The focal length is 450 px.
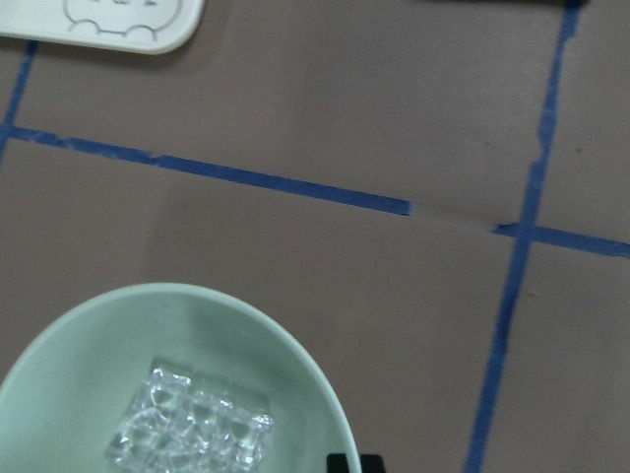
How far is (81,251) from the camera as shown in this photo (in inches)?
12.91

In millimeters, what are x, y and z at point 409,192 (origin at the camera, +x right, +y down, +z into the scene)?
(61, -28, 296)

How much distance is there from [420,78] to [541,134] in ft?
0.280

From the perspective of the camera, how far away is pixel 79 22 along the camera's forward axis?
347mm

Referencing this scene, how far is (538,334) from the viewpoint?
10.73 inches

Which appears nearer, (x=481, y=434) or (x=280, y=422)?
(x=280, y=422)

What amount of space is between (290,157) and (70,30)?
0.658 feet

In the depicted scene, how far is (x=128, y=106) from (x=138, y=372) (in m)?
0.214

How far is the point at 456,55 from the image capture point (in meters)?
0.303

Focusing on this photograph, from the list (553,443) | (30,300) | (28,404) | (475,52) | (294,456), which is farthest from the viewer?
(30,300)

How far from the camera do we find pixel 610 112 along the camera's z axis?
0.927ft

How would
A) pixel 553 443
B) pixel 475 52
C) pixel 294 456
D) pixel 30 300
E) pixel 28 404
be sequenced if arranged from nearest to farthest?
pixel 28 404
pixel 294 456
pixel 553 443
pixel 475 52
pixel 30 300

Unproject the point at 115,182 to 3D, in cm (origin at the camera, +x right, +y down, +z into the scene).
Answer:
(-14.6, -3.8, 33.1)

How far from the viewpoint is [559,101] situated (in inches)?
11.34

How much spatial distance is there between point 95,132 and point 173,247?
0.109 m

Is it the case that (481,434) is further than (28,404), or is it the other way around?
(481,434)

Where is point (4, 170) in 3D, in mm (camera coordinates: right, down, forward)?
(-239, -49, 347)

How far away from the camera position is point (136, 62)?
0.342 metres

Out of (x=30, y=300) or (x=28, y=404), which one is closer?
(x=28, y=404)

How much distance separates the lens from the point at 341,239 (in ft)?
0.981

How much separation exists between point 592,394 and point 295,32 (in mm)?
301

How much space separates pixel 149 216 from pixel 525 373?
0.267 meters

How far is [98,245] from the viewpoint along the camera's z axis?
327mm
